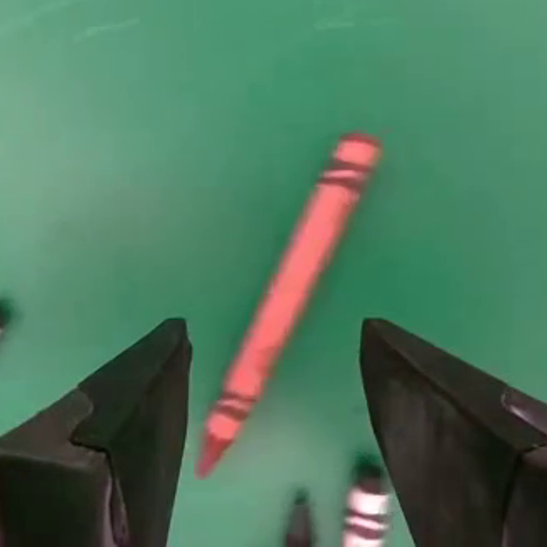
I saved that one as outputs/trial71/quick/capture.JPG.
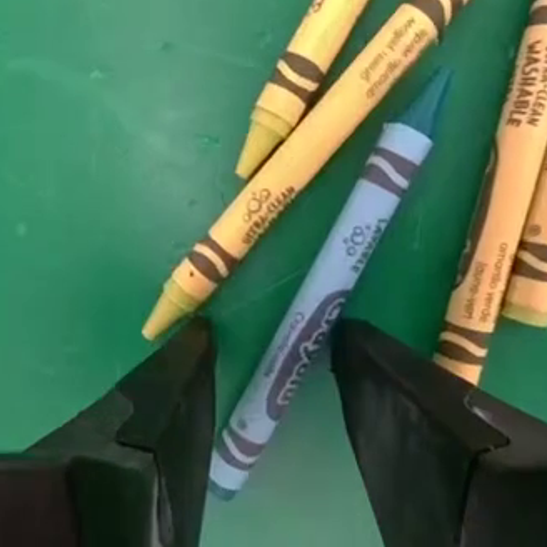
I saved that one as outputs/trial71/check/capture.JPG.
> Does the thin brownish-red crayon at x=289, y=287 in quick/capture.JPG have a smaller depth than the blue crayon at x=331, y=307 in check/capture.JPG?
nope
